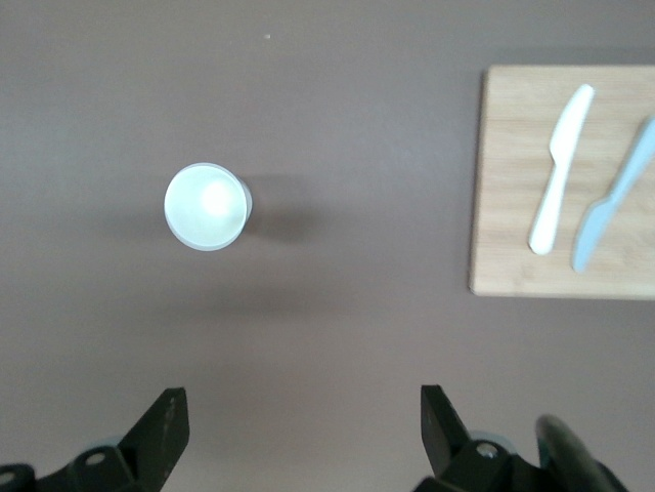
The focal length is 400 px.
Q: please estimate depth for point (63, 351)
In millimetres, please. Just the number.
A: 474
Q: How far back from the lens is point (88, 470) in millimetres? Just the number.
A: 98
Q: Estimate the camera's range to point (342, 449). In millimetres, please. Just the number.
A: 482
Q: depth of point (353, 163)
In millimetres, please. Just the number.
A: 425
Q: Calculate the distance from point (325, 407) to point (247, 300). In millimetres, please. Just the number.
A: 159
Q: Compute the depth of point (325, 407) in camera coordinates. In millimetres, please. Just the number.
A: 473
